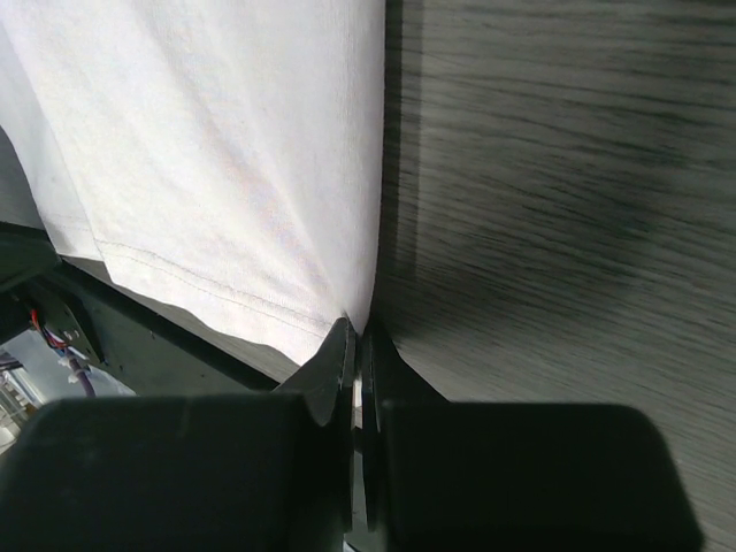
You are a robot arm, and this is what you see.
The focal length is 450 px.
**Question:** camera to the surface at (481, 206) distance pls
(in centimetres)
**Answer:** Looks like 10.4 cm.

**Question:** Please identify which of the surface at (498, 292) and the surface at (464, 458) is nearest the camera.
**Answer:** I'd say the surface at (464, 458).

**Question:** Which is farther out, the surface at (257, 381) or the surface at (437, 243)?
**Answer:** Looks like the surface at (257, 381).

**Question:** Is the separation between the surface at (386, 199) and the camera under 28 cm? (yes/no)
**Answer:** Yes.

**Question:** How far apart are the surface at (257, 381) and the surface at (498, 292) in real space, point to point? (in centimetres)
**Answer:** Best guess: 14.9 cm.

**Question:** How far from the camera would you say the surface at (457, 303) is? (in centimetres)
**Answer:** Roughly 12.4 cm.

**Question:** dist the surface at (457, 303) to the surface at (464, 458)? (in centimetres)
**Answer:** My estimate is 9.4 cm.

